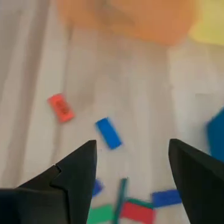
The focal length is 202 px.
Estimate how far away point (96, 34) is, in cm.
38.0
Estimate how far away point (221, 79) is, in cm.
39.5
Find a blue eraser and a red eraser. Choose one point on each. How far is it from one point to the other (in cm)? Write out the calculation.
Blue eraser: pixel (109, 133), depth ≈ 30.8 cm
Red eraser: pixel (60, 107), depth ≈ 30.9 cm
Gap across the image ≈ 8.5 cm
Depth gap = 30.9 - 30.8 = 0.1 cm
Distance = sqrt(gap across the image^2 + depth gap^2) = sqrt(8.5^2 + 0.1^2) = 8.5 cm
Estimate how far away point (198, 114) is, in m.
0.356
